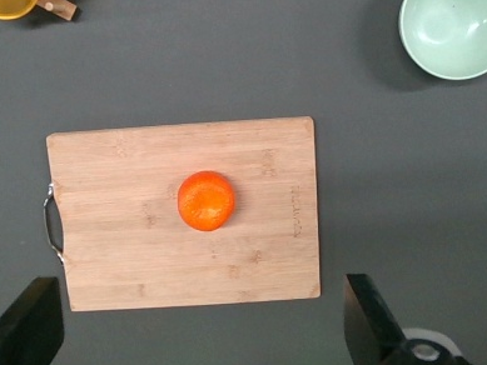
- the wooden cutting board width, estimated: 327 millimeters
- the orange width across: 65 millimeters
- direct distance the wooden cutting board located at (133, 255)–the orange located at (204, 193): 152 millimeters
